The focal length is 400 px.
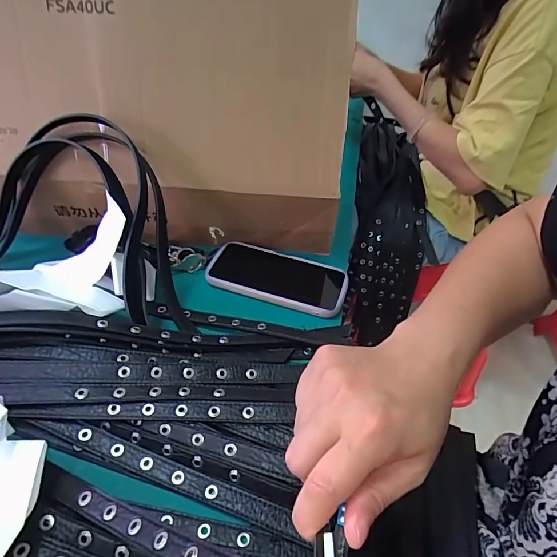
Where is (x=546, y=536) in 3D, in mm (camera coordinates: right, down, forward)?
(145, 139, 217)

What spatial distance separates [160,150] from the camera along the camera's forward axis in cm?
46.8

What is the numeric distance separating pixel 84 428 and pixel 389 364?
0.894 ft

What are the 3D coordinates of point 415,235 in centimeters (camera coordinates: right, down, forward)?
(28.1, -8.9, 82.3)

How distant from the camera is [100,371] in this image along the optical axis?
1.192 feet

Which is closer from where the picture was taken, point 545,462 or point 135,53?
point 545,462

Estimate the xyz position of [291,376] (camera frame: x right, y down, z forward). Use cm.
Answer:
(1.3, 9.5, 39.0)

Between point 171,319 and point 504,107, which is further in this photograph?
point 504,107

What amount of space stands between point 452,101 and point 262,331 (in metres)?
0.58

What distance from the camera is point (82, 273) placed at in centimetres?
45.6

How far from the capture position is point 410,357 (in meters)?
0.24

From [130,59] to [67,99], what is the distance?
0.291 feet

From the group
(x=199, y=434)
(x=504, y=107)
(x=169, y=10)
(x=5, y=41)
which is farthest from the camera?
(x=504, y=107)

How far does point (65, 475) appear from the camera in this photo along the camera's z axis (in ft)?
1.04

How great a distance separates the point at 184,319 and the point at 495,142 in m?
0.53

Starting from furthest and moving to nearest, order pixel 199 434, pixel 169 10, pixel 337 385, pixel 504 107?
pixel 504 107 → pixel 169 10 → pixel 199 434 → pixel 337 385

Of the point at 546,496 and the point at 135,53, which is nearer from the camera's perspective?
the point at 546,496

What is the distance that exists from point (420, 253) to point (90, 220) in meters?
0.62

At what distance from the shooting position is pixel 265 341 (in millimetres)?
423

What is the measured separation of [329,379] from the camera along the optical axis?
8.82 inches

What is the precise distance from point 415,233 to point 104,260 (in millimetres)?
612

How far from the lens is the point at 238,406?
355 mm

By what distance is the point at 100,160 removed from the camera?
0.44 metres
